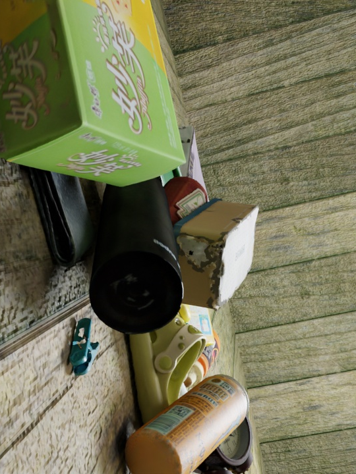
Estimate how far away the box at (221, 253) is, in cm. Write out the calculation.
Edges: (216, 198), (216, 309)
True size: about 12.1 cm
Apparent size = 309 - 198 = 111 px
Focal length: about 600 px
Distance = focal length * true size / apparent size = 600 * 12.1 / 111 = 65.4 cm
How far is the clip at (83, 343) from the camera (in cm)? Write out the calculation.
Edges: (90, 318), (76, 376)
True size: about 4.5 cm
Apparent size = sqrt((90 - 76)^2 + (376 - 318)^2) = 60 px
Distance = focal length * true size / apparent size = 600 * 4.5 / 60 = 45.0 cm
